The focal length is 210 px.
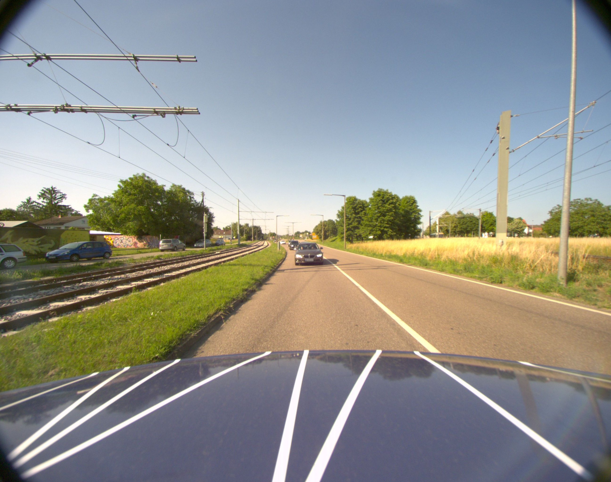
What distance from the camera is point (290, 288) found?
7.59m

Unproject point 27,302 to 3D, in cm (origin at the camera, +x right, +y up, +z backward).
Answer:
(-786, -166, -605)

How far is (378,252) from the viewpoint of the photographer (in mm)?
21547

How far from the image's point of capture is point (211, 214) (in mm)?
48113

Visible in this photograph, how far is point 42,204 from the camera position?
78719mm

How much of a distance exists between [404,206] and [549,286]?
4344 cm

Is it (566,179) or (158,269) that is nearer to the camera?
(566,179)

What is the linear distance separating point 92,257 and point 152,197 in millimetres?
26293

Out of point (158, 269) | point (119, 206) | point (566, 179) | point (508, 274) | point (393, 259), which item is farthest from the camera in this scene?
point (119, 206)

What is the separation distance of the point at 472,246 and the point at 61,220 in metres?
108

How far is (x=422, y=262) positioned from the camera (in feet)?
36.8

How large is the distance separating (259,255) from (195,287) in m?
11.6

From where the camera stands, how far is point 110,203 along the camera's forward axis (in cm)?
3506

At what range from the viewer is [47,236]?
72.8 ft

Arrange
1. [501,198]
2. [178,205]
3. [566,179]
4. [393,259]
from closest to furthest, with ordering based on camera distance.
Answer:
1. [566,179]
2. [501,198]
3. [393,259]
4. [178,205]

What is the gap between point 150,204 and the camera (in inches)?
1484

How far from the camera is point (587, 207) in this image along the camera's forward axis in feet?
174

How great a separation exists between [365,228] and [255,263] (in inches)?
1242

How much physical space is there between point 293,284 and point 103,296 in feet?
19.7

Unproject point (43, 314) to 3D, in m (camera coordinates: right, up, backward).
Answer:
(-6.40, -1.72, -5.21)

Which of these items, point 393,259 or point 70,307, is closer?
point 70,307

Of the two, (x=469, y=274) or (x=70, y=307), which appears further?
(x=469, y=274)

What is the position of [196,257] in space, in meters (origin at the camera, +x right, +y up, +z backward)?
(-10.31, -1.34, -20.13)
